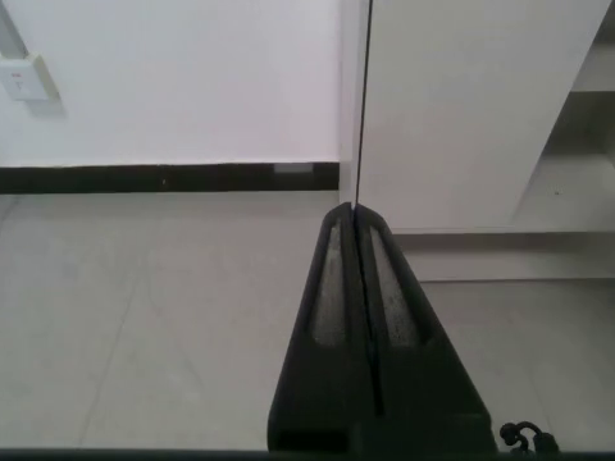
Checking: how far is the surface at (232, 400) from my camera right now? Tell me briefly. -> Maybe 55.0 cm.
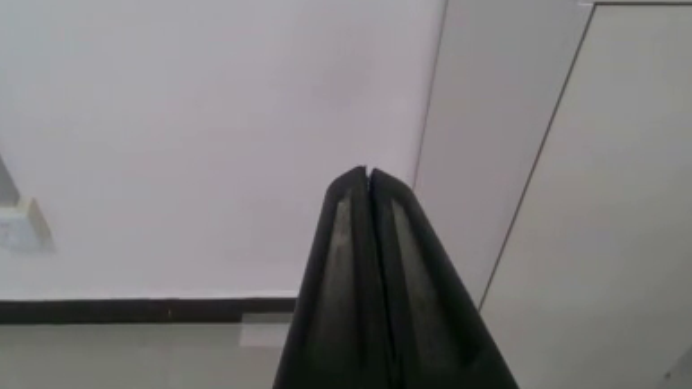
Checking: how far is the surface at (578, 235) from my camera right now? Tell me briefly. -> Maybe 41.4 cm.
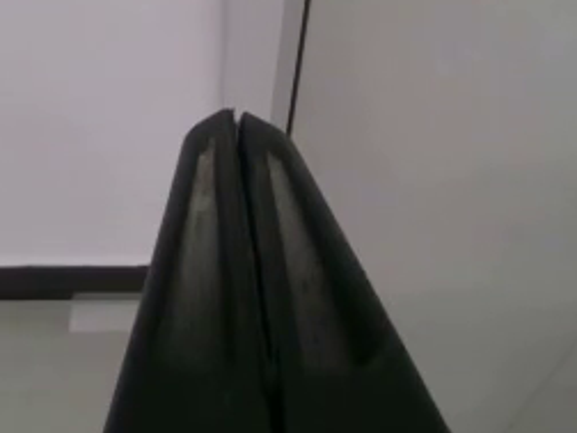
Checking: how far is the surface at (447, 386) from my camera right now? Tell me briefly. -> Maybe 58.2 cm.
